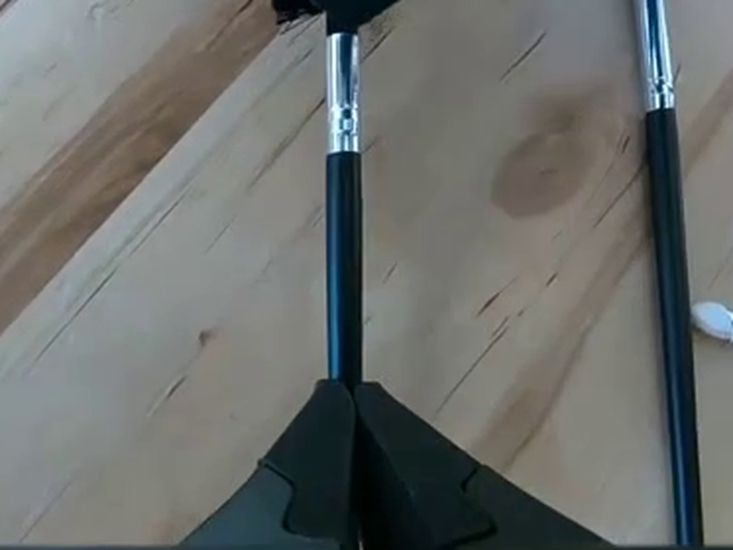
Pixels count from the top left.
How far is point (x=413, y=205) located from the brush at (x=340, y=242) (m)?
Around 0.03 meters.
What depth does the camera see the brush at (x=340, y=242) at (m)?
Estimated at 0.12 meters.
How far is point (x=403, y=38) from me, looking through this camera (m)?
It's about 0.15 meters away.
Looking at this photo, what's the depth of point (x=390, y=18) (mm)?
The depth is 147 millimeters.
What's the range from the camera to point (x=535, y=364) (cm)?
About 14 centimeters from the camera.
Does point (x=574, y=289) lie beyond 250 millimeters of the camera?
no
